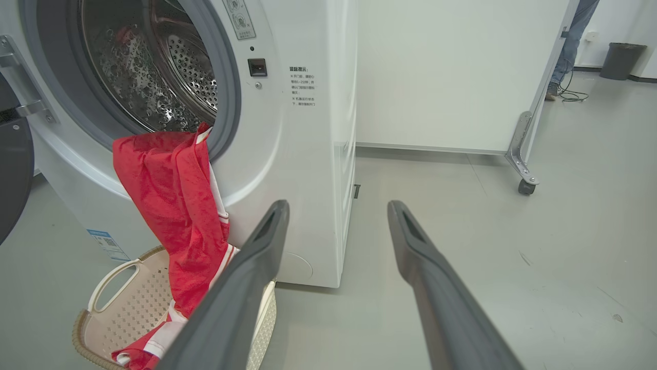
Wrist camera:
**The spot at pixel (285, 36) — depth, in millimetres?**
Depth: 274 millimetres.

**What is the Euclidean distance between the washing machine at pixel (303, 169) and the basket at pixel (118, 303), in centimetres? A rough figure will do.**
That's roughly 40 centimetres.

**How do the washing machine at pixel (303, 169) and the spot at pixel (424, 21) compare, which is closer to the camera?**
The nearer one is the washing machine at pixel (303, 169).

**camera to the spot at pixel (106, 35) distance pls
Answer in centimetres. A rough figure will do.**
Somewhere near 45 centimetres.

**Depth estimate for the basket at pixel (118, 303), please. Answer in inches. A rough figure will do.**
It's about 17 inches away.

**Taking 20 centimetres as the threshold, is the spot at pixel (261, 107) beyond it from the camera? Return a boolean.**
True

